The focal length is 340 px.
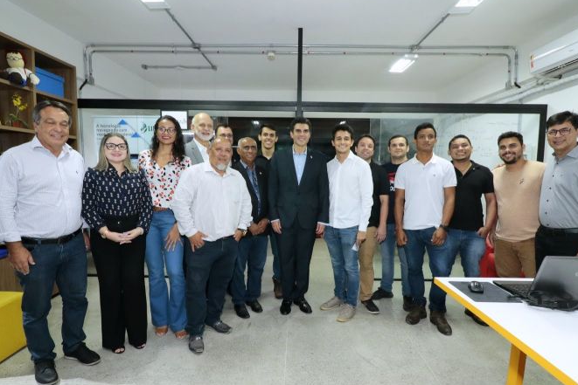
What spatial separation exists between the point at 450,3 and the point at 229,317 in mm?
4043

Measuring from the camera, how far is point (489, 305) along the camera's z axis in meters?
1.50

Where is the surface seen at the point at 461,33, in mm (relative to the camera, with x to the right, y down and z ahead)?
(2314, -2128, 4592)

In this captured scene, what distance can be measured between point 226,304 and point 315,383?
5.08 ft

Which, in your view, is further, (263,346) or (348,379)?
(263,346)

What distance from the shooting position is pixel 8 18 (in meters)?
3.83

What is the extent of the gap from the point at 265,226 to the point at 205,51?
3428 millimetres

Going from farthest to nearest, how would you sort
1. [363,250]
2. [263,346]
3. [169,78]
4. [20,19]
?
[169,78] > [20,19] > [363,250] > [263,346]

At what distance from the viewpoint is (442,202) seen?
9.40 feet

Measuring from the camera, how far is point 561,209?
95.6 inches

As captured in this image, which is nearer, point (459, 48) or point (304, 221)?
point (304, 221)

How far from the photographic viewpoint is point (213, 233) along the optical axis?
96.4 inches

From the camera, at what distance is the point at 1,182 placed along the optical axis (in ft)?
6.39

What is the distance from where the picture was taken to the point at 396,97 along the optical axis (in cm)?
769

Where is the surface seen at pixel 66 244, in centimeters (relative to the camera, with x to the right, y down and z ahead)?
(-142, 33, 215)

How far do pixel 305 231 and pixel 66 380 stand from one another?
200 cm

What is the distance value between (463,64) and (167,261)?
569 cm

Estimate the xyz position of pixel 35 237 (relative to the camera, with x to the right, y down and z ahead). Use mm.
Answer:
(-1532, 273, 2037)

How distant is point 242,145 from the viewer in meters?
3.15

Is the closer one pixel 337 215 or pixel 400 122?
pixel 337 215

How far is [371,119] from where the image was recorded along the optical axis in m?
4.20

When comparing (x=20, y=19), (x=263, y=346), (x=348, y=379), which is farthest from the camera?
(x=20, y=19)

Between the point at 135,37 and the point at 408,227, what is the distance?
4503 millimetres
